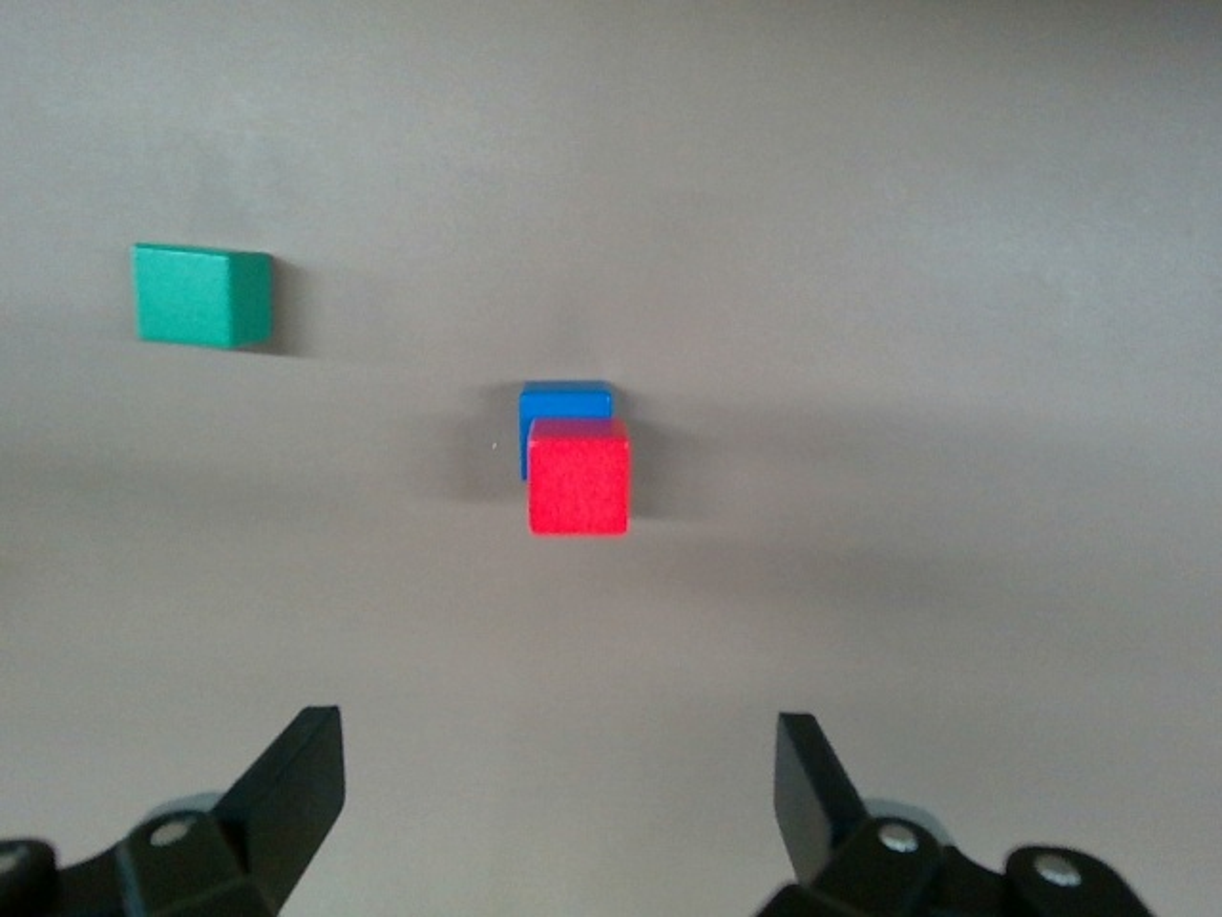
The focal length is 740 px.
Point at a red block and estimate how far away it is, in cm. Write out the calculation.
Pixel: (579, 459)
Opposite edges: (527, 476), (629, 476)
Size in the image = 629 - 527 = 102 px
Real size: about 4.7 cm
Distance = focal length * real size / size in the image = 740 * 4.7 / 102 = 34.1 cm
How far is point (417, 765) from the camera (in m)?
0.505
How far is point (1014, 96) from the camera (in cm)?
41.1
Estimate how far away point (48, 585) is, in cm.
46.2
